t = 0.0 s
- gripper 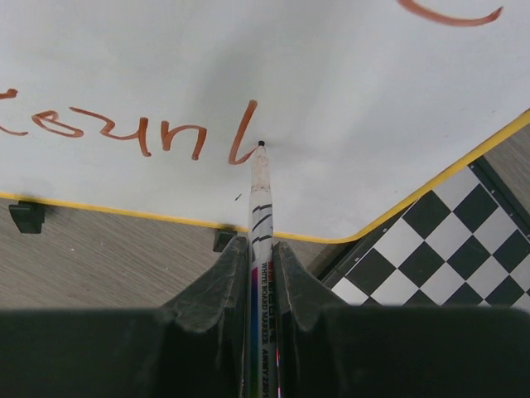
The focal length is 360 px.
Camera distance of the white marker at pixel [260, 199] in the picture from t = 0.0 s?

Approximately 5.9 inches.

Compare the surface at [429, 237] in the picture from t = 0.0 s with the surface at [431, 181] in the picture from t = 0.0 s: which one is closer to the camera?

The surface at [431, 181] in the picture from t = 0.0 s.

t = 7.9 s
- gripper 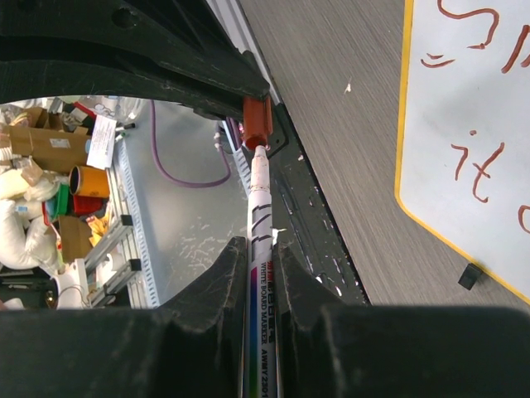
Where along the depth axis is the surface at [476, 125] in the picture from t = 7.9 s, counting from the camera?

Approximately 9.8 inches.

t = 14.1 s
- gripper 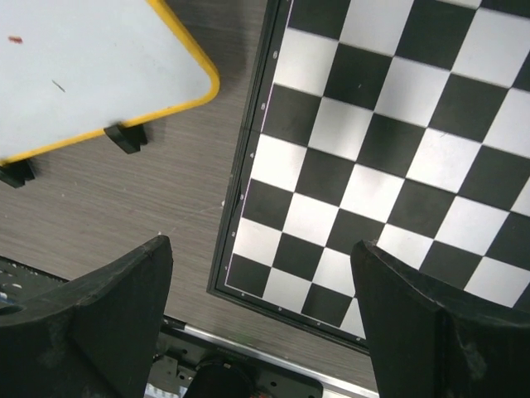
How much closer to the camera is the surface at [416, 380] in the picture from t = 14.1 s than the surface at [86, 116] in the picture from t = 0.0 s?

3.2 inches.

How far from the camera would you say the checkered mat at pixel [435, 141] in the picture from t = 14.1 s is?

Approximately 9.2 inches.

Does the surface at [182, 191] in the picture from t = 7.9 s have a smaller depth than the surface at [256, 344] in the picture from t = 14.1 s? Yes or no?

No.

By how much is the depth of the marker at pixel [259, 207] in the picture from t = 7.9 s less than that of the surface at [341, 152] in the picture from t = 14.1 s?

4.3 inches.

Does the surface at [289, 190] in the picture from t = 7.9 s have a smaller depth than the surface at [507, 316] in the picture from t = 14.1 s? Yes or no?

No.

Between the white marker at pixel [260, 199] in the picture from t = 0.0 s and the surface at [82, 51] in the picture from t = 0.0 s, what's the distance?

Approximately 3.4 inches.

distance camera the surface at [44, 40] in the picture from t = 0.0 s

Approximately 5.0 inches.

